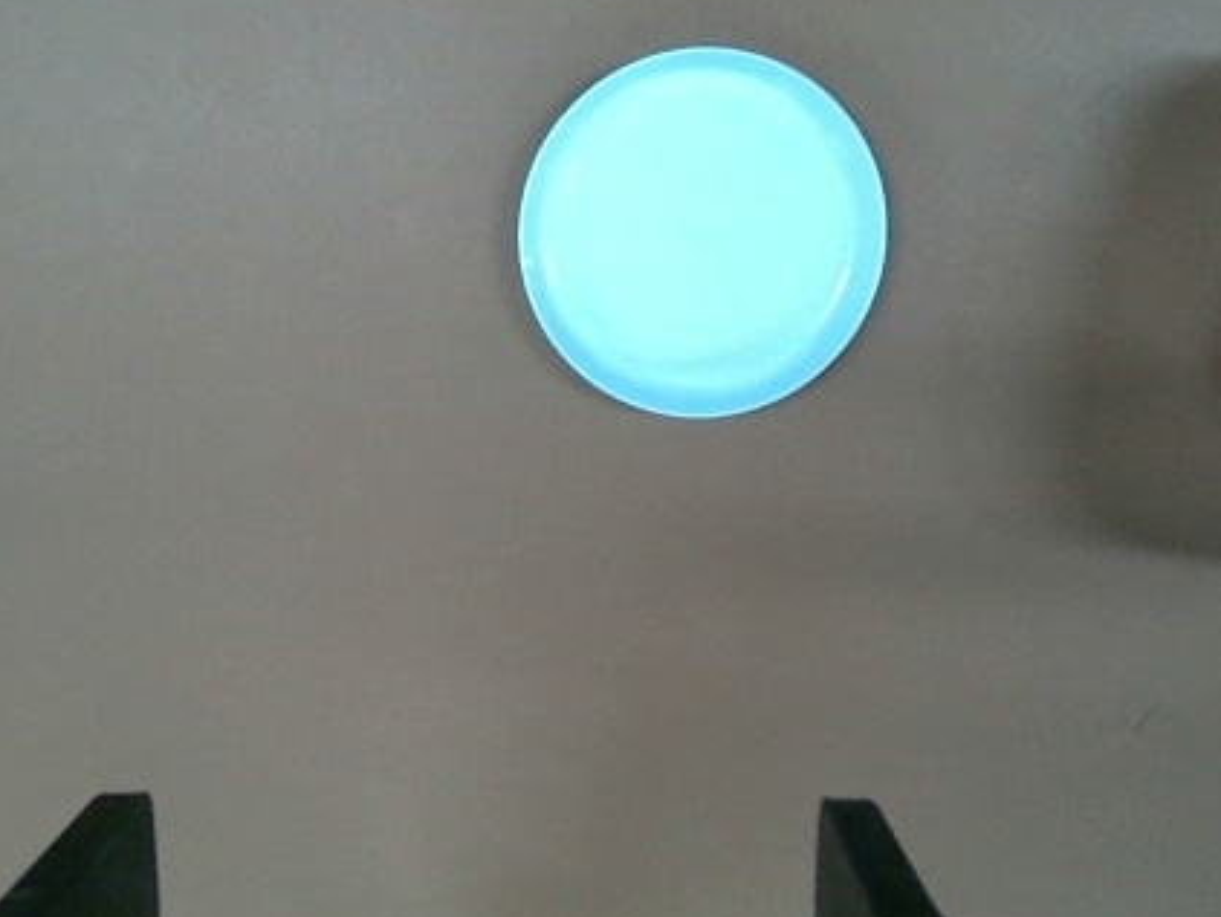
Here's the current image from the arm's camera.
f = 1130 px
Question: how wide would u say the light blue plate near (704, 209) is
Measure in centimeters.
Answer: 18.7

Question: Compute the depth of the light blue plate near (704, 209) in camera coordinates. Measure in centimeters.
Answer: 57.9

